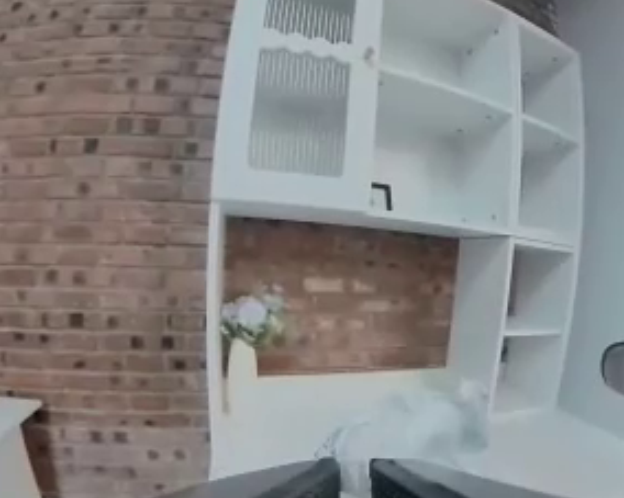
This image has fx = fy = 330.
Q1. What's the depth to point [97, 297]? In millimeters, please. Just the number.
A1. 802

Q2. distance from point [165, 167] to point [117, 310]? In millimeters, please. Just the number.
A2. 391

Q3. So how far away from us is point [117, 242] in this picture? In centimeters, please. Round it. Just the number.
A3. 82

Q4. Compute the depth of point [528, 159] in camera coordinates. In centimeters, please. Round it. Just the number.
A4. 96

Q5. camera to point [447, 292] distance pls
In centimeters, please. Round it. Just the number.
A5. 103

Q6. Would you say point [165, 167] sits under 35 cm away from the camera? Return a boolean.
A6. false

